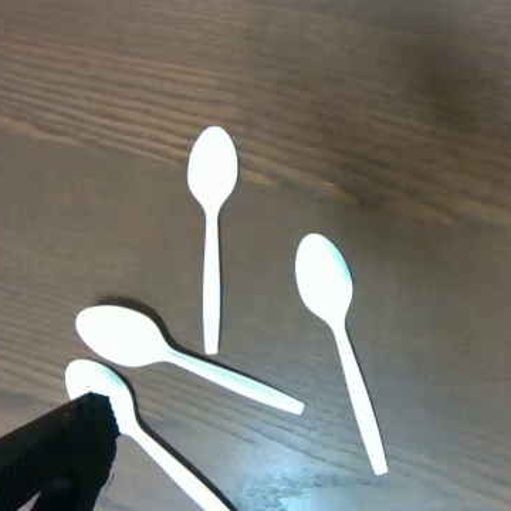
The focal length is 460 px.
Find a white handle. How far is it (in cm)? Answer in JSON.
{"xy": [358, 392], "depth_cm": 31.5}
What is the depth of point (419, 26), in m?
0.351
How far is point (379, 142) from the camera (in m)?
0.340
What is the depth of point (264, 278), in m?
0.331
